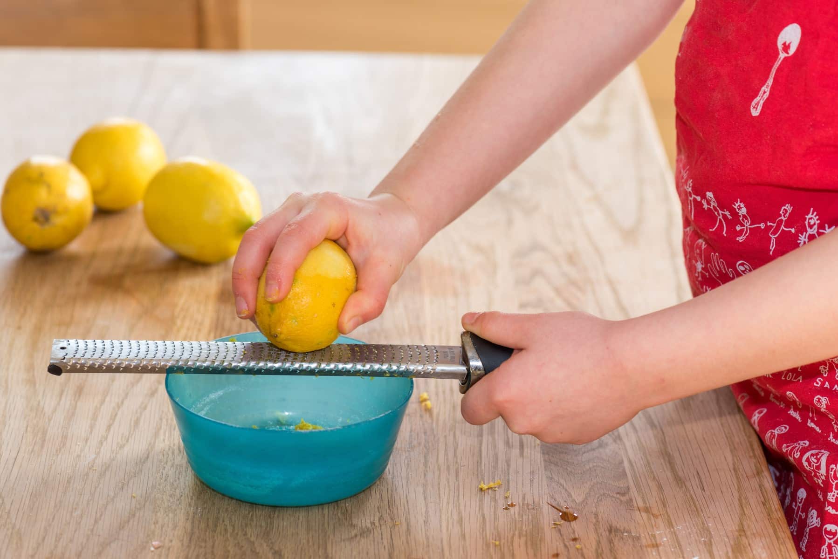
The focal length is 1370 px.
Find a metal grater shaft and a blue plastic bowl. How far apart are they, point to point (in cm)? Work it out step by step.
Metal grater shaft: at (257, 359), depth ≈ 72.0 cm
Blue plastic bowl: at (270, 439), depth ≈ 68.8 cm
Offset in the image plane ≈ 3.9 cm
Depth offset = 72.0 − 68.8 = 3.2 cm
Straight-line distance = √(offset in the image plane² + depth offset²) = √(3.9² + 3.2²) = 5.0 cm
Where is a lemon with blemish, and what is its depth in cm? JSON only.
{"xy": [200, 208], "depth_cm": 91.8}
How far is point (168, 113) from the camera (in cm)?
115.7
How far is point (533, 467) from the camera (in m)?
0.76
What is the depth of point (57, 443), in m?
0.75
